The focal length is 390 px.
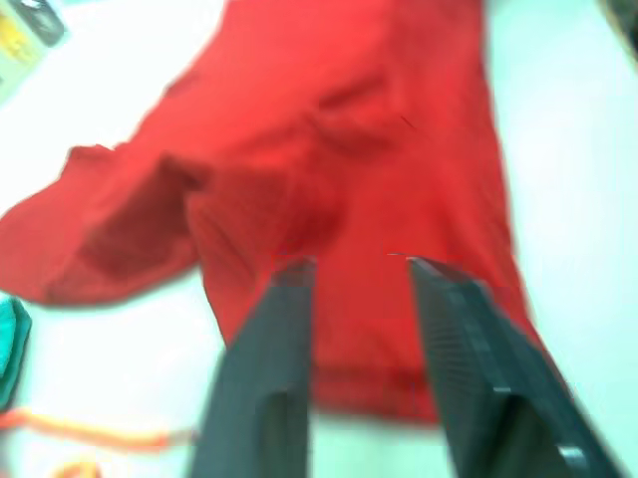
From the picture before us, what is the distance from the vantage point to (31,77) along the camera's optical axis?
50.0 cm

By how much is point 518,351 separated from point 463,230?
105 millimetres

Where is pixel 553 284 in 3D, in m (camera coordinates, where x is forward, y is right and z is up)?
(0.158, 0.095, -0.019)

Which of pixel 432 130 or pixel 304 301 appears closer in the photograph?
pixel 304 301

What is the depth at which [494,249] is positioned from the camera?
0.162 metres

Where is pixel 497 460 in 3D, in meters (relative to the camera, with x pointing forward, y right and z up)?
(0.064, 0.030, -0.037)

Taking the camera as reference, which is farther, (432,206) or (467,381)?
(432,206)

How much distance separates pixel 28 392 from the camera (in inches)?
7.83

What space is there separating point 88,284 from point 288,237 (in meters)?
0.132

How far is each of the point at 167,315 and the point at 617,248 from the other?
212 millimetres

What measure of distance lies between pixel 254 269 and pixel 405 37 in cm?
19.6

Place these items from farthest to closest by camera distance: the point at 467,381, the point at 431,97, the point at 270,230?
the point at 431,97 → the point at 270,230 → the point at 467,381

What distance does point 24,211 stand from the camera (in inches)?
10.75

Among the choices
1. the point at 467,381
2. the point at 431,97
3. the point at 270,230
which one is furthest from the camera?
the point at 431,97

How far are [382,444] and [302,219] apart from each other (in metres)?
0.094

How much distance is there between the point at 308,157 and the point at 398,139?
0.160 feet

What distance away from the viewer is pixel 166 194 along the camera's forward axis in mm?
198

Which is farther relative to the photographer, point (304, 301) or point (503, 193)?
point (503, 193)

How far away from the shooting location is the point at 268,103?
246 millimetres

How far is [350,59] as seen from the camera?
10.09 inches

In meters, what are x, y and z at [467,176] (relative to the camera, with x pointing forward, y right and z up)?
(0.187, 0.071, 0.029)

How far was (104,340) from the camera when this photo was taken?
209 millimetres

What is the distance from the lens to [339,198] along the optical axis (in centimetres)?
18.8
